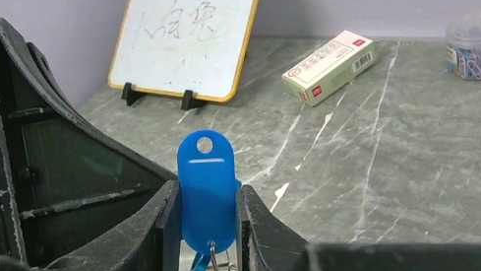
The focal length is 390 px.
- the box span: 11.9 cm
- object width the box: 6.1 cm
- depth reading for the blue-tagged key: 14.9 cm
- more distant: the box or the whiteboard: the whiteboard
